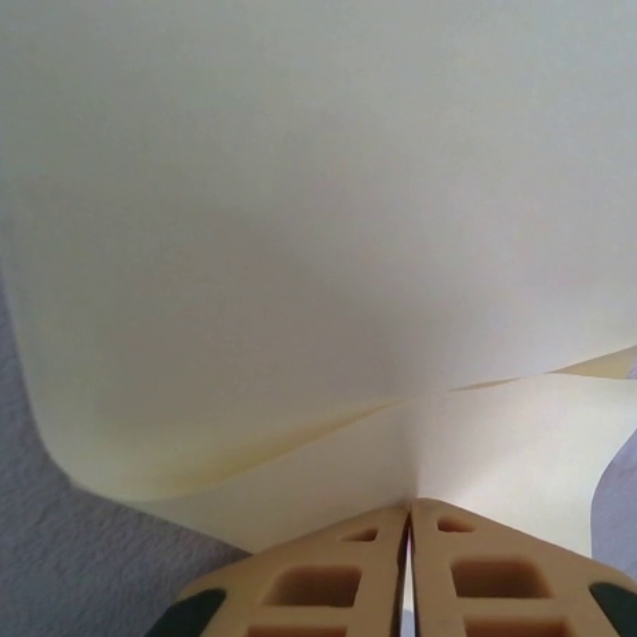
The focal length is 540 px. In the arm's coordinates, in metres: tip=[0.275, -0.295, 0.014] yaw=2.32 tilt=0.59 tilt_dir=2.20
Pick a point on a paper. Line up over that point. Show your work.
Paper: at (287, 221)
Going straight down, the gripper lands at: (401, 523)
Error right in the image ≈ -0.016 m
Error up in the image ≈ 0.058 m
Image right, in the arm's axes = (cos(yaw), sin(yaw)) = (cos(2.32), sin(2.32)) = (-0.681, 0.732)
Image up, in the arm's axes = (-sin(yaw), cos(yaw)) = (-0.732, -0.681)
Move = error right × image right + error up × image up = -0.016 × (-0.681, 0.732) + 0.058 × (-0.732, -0.681) = (-0.032, -0.051) m
New position = tip + move = (0.275, -0.295) + (-0.032, -0.051) = (0.243, -0.346) m
Distance to move = √((-0.032)² + (-0.051)²) = 0.060 m
Already lined up (within 0.02 m)? 0.060 ≥ 0.02, so no
